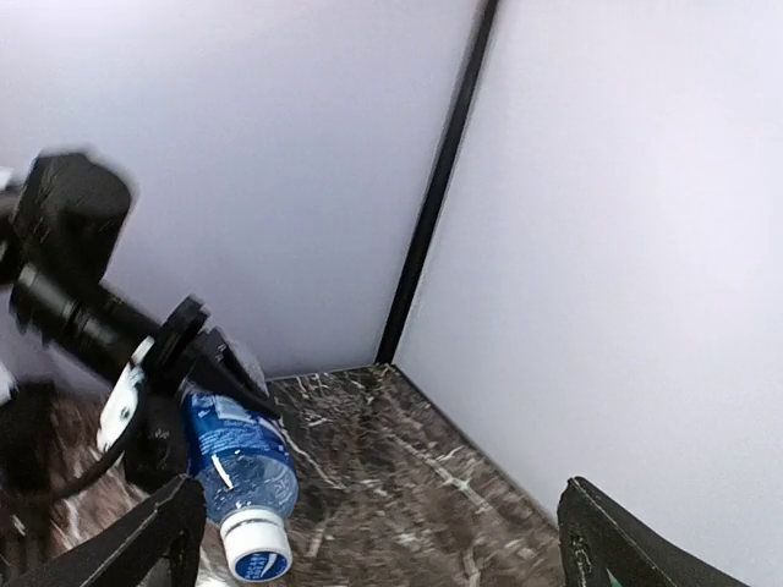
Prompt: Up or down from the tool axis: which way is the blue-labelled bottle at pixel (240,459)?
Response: Down.

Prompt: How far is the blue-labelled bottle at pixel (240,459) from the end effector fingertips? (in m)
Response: 0.123 meters.

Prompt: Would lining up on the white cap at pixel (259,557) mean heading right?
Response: No.

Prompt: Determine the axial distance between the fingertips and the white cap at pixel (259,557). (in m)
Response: 0.027 meters.

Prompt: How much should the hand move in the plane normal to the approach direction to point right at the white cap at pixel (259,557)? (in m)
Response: Left 0.053 meters / down 0.082 meters.

